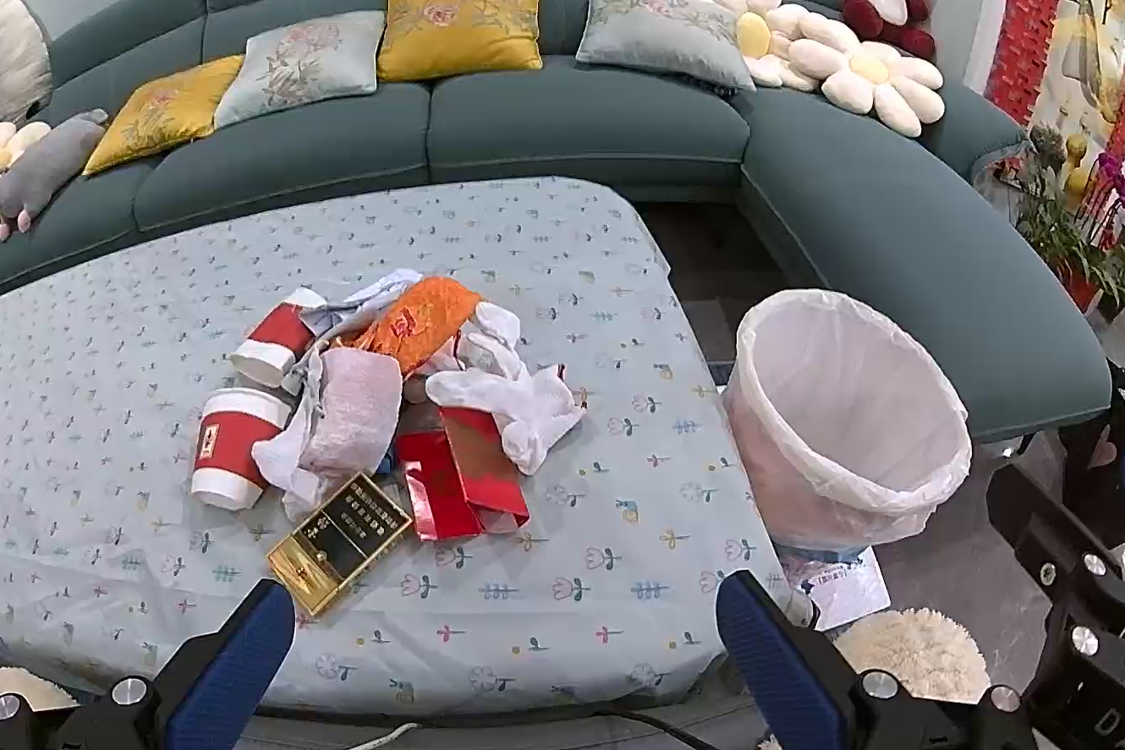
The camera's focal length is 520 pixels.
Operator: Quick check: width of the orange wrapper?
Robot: roughly 0.073 m
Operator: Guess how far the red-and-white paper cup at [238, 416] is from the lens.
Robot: roughly 0.359 m
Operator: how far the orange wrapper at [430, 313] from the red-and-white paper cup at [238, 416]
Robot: roughly 0.166 m
